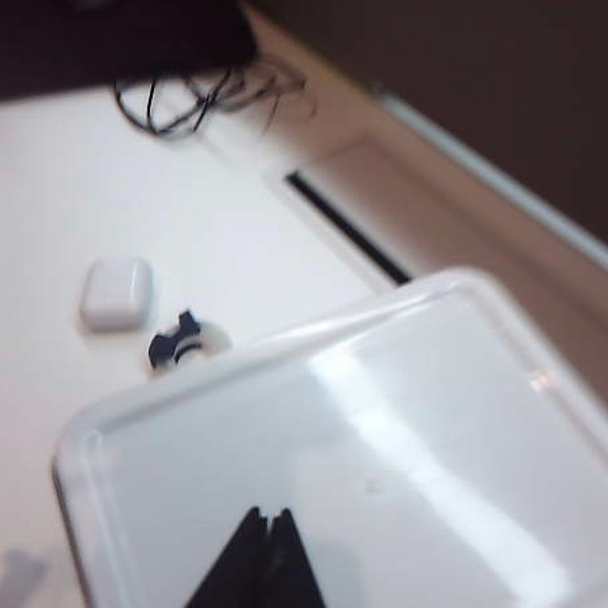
the white lid located at (x=430, y=434) forward offset from fingertips along the tool axis	3.4 in.
viewer distance to the case located at (x=112, y=293)	16.1 in.
the case located at (x=112, y=293) left-right relation to gripper	Left.
the white lid located at (x=430, y=434) lateral offset relative to the gripper	Right 1.6 in.
